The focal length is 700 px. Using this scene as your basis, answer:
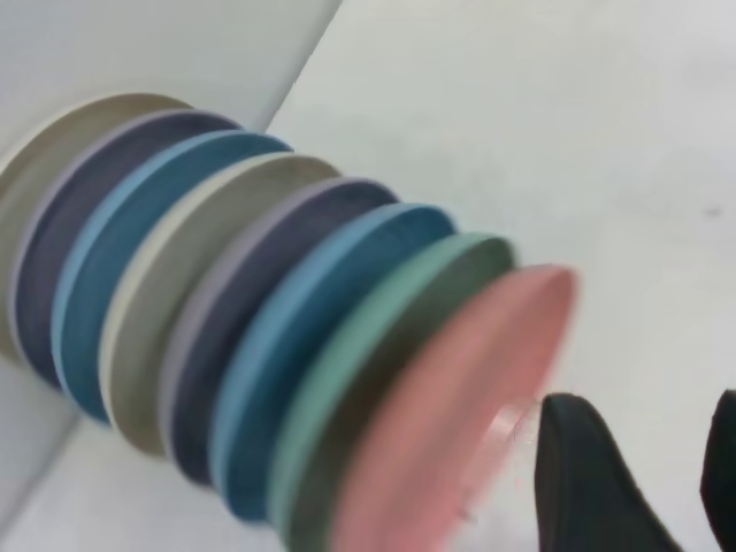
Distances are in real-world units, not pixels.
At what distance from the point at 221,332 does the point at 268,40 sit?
1.004ft

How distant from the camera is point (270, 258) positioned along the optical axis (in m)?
0.324

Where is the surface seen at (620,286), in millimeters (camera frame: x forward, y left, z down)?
(480, -166, 2)

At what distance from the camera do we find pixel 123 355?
1.092 feet

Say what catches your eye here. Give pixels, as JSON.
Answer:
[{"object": "pink plate", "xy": [454, 413]}]

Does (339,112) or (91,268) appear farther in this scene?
(339,112)

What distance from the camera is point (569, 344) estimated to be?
476 mm

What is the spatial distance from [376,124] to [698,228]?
0.818 feet

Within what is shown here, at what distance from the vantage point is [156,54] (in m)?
0.462

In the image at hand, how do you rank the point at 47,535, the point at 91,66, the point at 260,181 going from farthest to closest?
the point at 47,535, the point at 91,66, the point at 260,181

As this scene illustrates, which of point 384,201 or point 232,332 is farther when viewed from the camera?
point 384,201

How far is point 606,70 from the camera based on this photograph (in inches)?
20.89

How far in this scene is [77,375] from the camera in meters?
0.359

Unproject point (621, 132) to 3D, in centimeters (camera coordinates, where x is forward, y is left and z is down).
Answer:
(51.3, -17.7, -11.0)

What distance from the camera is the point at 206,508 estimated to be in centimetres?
49.7

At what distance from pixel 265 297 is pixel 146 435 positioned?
0.347ft

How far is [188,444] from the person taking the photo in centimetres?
33.4

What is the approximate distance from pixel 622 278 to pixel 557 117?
0.439 feet
